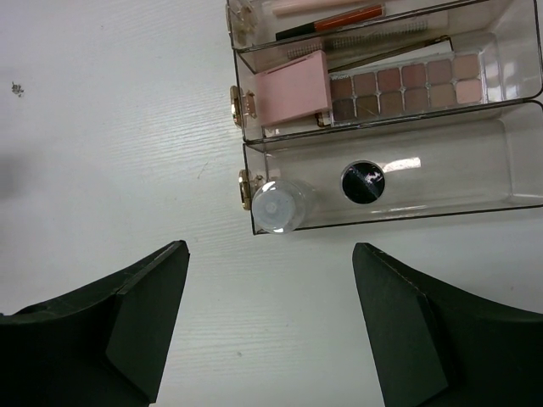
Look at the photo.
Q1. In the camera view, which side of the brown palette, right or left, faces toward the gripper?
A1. left

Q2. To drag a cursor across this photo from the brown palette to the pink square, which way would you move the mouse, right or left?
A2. left

